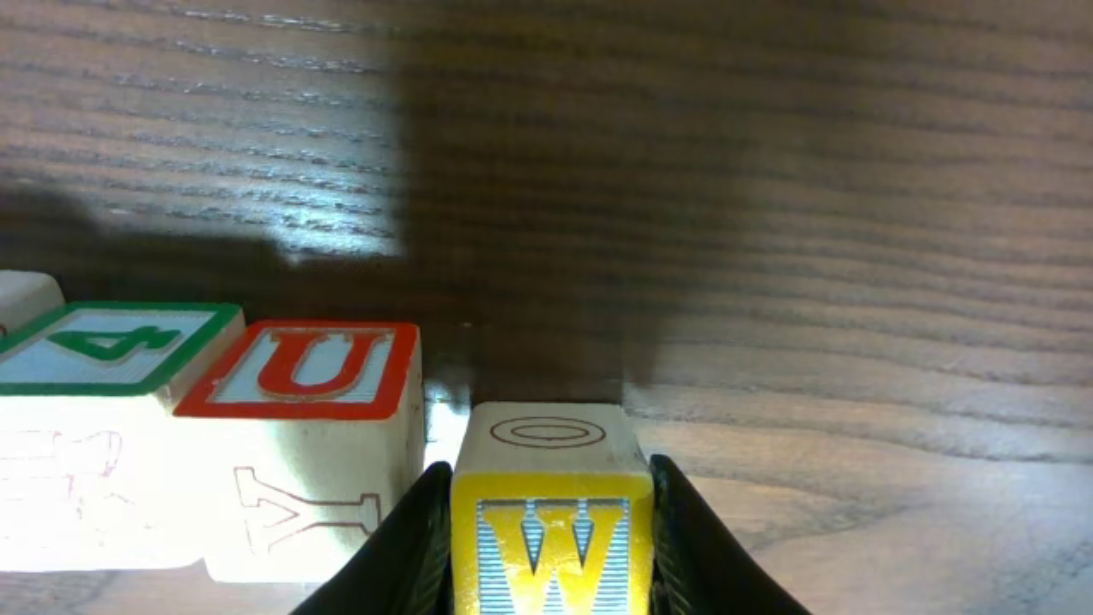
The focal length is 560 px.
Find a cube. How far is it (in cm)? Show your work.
Pixel: (552, 484)
Edges: (451, 509), (651, 509)
Size in pixels = 651 - 451 = 200 px
Real size ~ 2.9 cm
Distance = focal length * real size / size in pixels = 560 * 2.9 / 200 = 8.1 cm
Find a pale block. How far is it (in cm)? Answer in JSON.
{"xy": [105, 361], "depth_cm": 7.6}
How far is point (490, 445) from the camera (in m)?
0.090
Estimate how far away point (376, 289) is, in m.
0.098
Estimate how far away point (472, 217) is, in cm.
9.4
